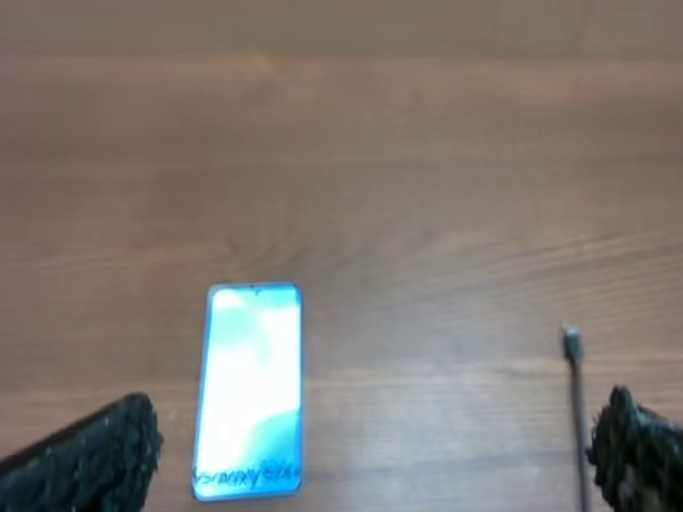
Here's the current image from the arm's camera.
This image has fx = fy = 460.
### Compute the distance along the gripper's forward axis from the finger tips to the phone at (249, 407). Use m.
0.191 m

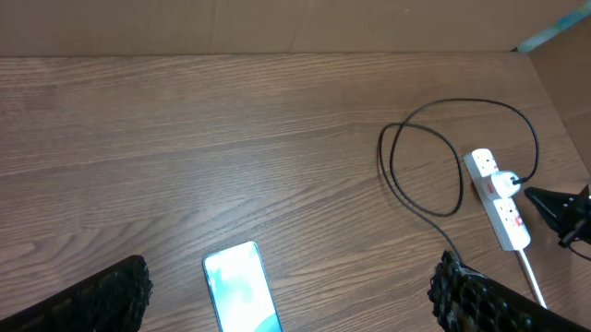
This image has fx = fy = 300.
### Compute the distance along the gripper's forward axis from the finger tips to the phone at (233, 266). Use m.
0.236 m

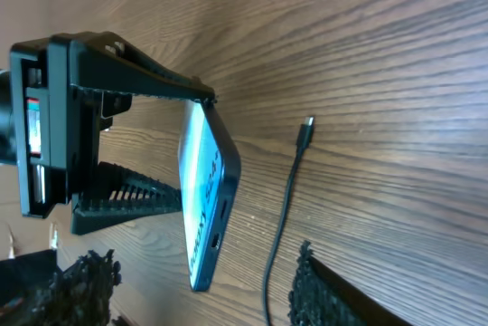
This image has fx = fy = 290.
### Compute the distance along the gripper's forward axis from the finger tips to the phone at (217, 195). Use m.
0.026 m

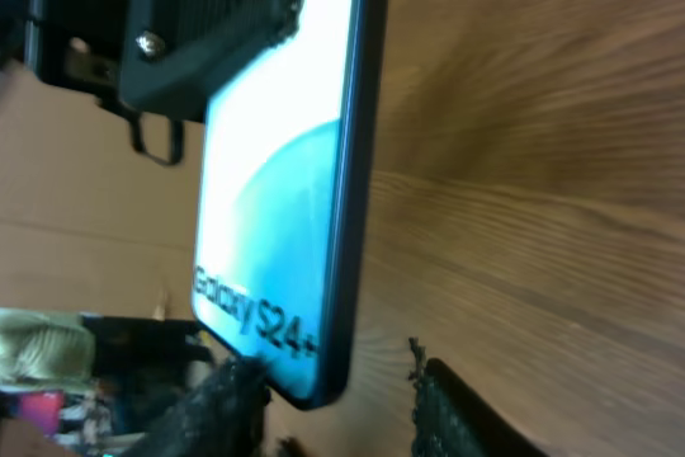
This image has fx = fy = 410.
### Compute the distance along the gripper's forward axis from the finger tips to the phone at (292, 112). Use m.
0.018 m

